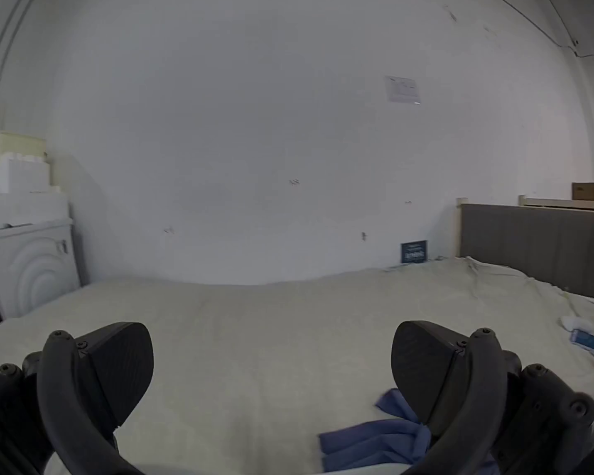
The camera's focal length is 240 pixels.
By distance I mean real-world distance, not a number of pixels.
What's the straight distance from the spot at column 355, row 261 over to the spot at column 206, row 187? My estimate is 0.836 m.
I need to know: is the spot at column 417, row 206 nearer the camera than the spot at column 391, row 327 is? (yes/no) No.
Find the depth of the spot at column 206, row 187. Somewhere near 1.054 m.
